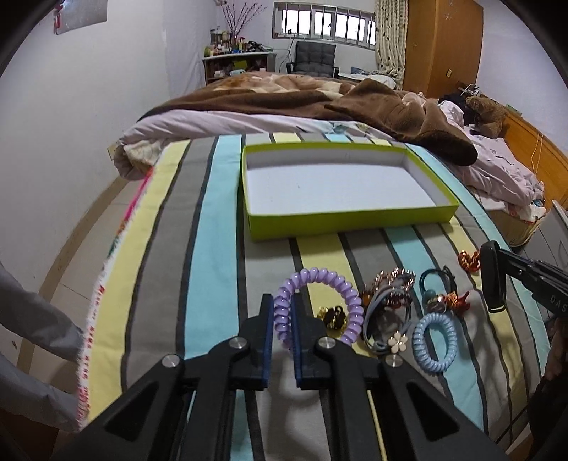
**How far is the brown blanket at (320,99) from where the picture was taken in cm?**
68.0

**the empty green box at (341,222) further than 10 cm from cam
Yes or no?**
Yes.

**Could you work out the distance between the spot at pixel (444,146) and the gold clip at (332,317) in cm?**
64.8

